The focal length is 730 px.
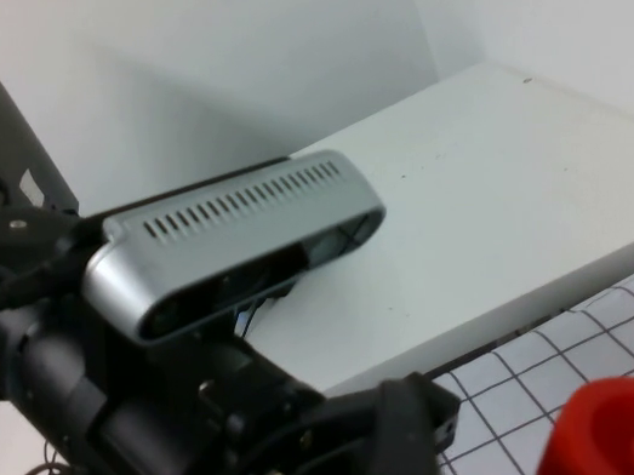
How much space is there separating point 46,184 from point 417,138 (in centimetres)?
50.2

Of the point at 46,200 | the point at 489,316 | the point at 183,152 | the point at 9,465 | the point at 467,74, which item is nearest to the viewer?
the point at 489,316

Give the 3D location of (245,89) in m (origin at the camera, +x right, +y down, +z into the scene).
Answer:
(-0.122, -0.255, 1.247)

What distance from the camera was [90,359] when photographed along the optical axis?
0.221 m

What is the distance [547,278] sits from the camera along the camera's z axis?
0.666 meters

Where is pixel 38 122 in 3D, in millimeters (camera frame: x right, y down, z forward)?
(-462, -191, 1199)

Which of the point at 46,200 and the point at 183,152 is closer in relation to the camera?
the point at 46,200

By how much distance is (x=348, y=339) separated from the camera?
2.329ft

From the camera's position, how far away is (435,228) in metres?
0.812

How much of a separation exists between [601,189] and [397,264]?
21.4 cm

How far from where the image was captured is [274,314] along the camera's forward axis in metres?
0.803

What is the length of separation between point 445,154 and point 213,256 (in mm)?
802

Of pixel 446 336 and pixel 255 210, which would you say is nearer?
pixel 255 210

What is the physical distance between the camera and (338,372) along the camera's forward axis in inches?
26.63

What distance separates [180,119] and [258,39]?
0.191 meters

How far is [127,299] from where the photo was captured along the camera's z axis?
0.550 ft

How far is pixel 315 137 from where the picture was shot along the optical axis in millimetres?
1318

